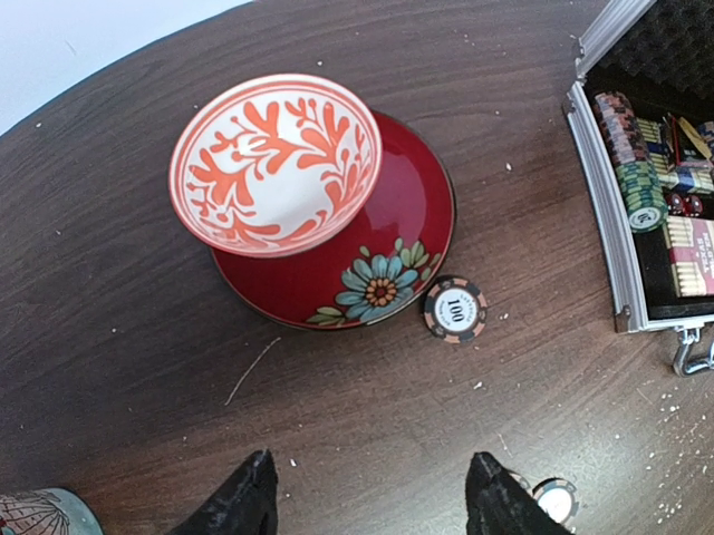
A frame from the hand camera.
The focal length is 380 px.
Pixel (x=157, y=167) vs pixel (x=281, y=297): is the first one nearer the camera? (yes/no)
No
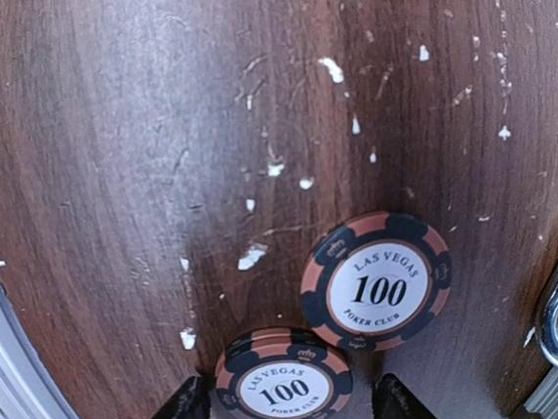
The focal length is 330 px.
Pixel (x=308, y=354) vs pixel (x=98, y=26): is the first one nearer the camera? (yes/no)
No
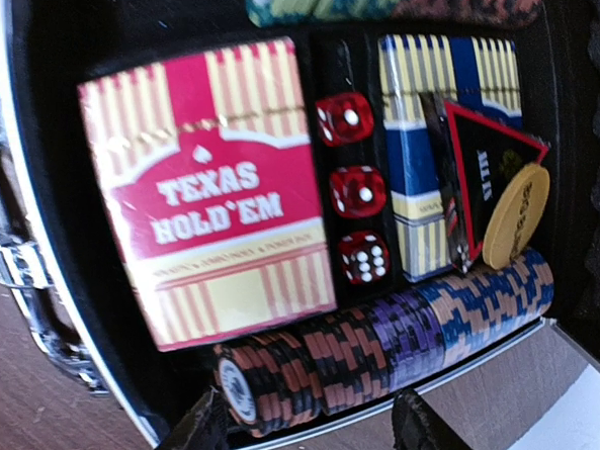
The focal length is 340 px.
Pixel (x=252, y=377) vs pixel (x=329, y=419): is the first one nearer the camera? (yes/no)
Yes
